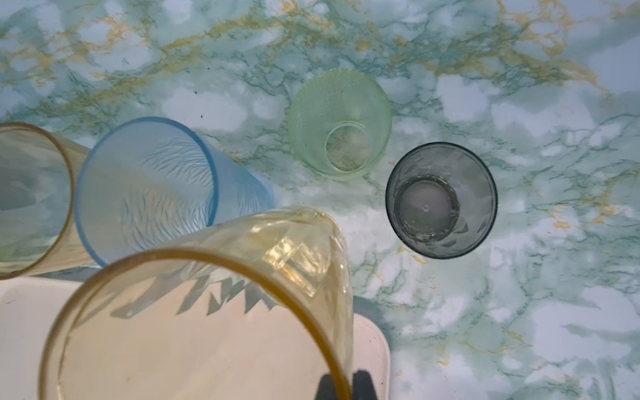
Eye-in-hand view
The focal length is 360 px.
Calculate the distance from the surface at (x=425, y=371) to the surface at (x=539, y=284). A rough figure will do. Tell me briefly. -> I'd say 11 centimetres.
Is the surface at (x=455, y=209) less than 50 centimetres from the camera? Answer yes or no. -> Yes
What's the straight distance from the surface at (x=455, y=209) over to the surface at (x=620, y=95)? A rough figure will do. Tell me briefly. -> The distance is about 17 centimetres.
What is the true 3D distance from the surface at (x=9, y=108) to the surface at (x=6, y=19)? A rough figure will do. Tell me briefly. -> They're about 9 centimetres apart.
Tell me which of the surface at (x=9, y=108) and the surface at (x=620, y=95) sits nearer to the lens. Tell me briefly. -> The surface at (x=620, y=95) is closer to the camera.
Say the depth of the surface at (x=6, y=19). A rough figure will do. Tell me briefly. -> 39 centimetres from the camera.
